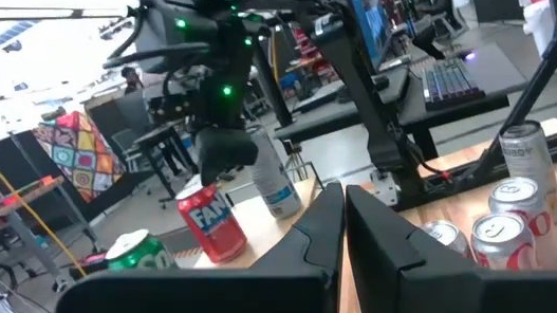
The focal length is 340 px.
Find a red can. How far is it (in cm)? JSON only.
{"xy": [205, 209], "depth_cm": 49.7}
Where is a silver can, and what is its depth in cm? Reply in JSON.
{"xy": [503, 241], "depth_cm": 36.2}
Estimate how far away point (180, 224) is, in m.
3.63
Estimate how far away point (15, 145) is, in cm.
451.8
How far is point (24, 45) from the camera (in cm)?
455.8
